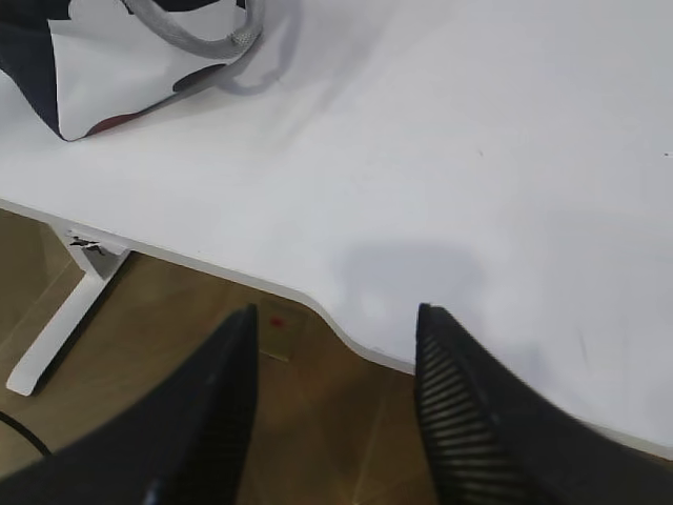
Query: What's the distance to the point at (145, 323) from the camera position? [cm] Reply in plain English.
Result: The distance between the lens and the point at (145, 323) is 127.4 centimeters.
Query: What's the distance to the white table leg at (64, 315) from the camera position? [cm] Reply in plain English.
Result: The distance between the lens and the white table leg at (64, 315) is 122.3 centimeters.
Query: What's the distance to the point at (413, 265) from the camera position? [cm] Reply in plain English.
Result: The distance between the lens and the point at (413, 265) is 36.9 centimeters.
